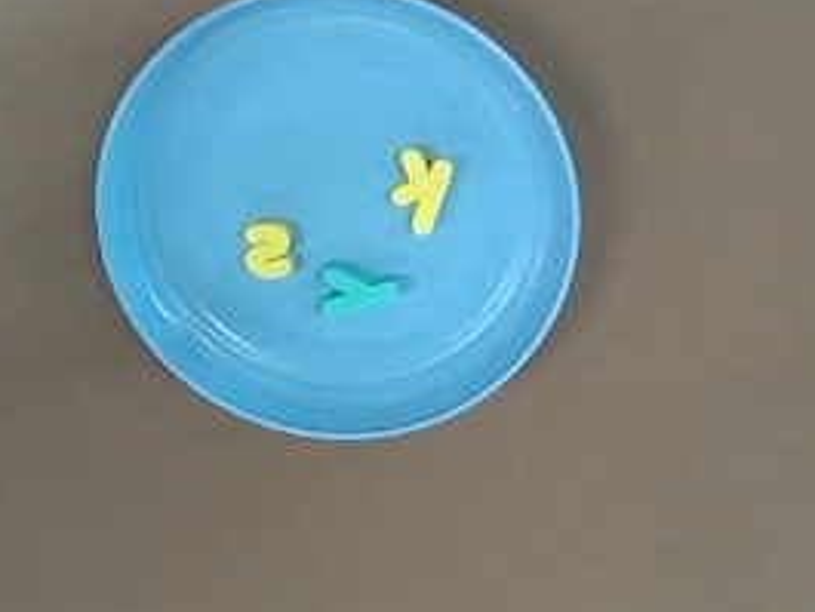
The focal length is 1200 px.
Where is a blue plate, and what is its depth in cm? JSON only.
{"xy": [299, 293], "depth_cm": 51.5}
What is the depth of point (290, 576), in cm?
57.8
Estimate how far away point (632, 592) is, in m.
0.559
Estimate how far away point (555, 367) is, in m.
0.522
